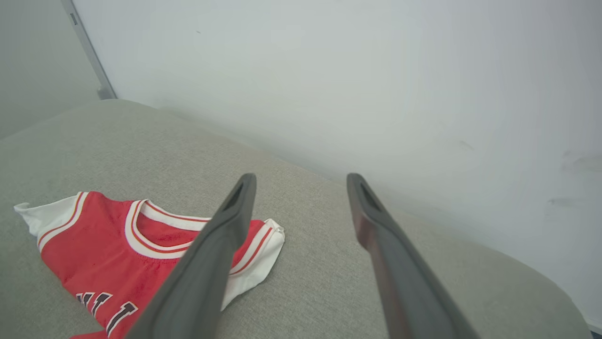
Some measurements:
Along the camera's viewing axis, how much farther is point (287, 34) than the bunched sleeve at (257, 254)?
18.4 centimeters.
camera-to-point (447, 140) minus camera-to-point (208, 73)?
-19.9 centimeters.
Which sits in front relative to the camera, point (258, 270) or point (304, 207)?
Point (258, 270).
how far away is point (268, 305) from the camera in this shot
26.0 centimeters.
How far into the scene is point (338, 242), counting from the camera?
32.9 centimeters.
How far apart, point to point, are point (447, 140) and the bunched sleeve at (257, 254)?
41.3 centimeters.
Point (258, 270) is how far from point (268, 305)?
4.3 centimeters.
